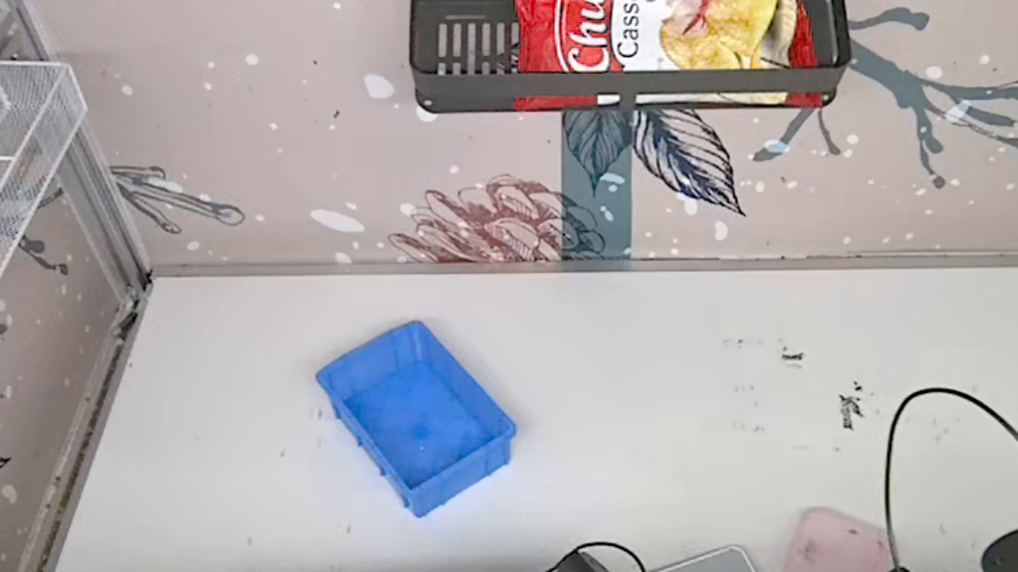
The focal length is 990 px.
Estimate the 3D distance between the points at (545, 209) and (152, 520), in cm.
57.1
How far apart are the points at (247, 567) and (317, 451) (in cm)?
15.0
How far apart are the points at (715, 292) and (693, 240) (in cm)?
7.1
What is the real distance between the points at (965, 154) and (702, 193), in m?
0.308
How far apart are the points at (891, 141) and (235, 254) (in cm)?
81.6
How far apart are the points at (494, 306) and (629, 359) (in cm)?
22.0
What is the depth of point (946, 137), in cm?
114.7
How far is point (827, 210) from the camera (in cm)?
122.1
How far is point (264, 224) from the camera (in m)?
1.228
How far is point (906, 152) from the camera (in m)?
1.170
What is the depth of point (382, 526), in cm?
101.7
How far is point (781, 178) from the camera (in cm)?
119.4
